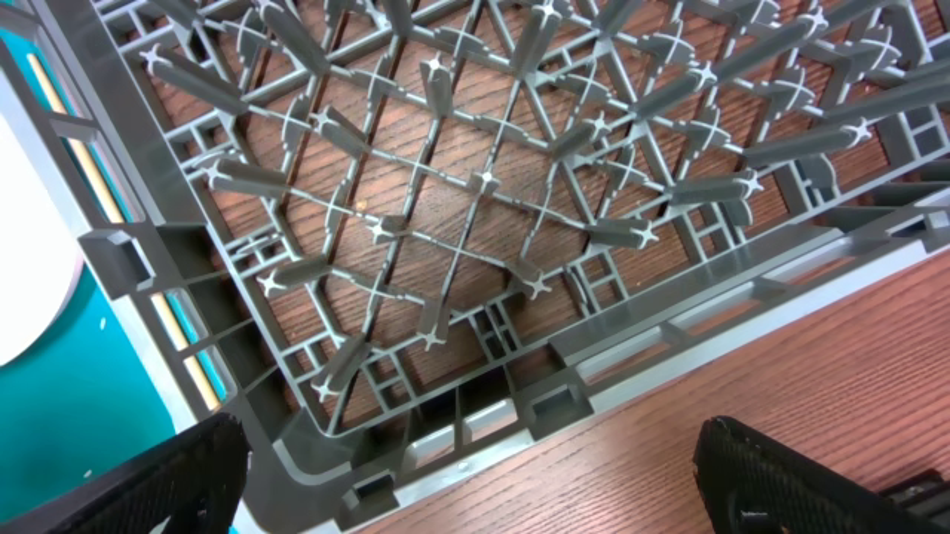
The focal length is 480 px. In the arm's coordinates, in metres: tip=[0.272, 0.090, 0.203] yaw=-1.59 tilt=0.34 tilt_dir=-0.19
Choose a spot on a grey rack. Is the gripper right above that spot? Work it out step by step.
Grey rack: pixel (337, 473)
Spot straight below the gripper: (452, 289)
Gap right in the image ≈ -0.060 m
Gap up in the image ≈ -0.087 m
Image right, in the arm's axes = (cos(yaw), sin(yaw)) = (cos(-1.59), sin(-1.59)) = (-0.019, -1.000)
Image up, in the arm's axes = (-sin(yaw), cos(yaw)) = (1.000, -0.019)
Move = gap right · image right + gap up · image up = -0.060 · (-0.019, -1.000) + (-0.087) · (1.000, -0.019) = (-0.086, 0.062) m
Goal = tip + move = (0.272, 0.090) + (-0.086, 0.062) = (0.186, 0.152) m
Distance to move = √((-0.086)² + 0.062²) = 0.106 m
Lined up (within 0.02 m)? 0.106 ≥ 0.02, so no
